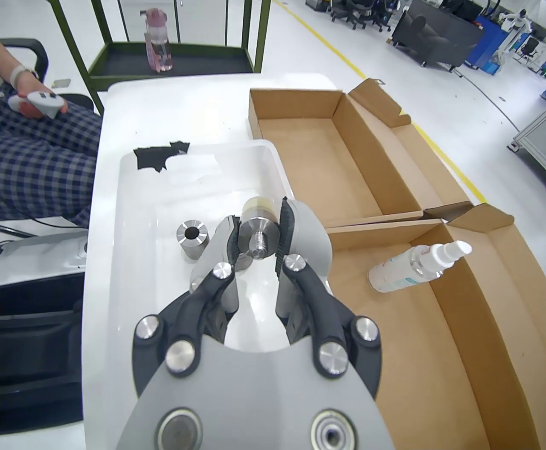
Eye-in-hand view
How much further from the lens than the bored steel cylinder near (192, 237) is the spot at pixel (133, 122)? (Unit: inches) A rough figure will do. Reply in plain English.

My estimate is 6 in.

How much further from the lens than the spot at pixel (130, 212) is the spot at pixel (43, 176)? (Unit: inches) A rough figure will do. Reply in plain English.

My estimate is 5 in.

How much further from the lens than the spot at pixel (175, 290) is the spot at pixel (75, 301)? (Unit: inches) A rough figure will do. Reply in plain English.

My estimate is 10 in.

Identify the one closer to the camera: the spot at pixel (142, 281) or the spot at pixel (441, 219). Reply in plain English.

the spot at pixel (142, 281)

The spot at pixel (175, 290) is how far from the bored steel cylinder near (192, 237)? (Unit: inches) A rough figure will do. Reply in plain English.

Approximately 3 in.

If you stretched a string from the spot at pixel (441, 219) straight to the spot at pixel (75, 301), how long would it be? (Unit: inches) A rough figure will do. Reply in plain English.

About 33 in, straight-line.

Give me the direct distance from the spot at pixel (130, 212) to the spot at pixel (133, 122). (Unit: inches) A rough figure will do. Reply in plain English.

It comes to 11 in.

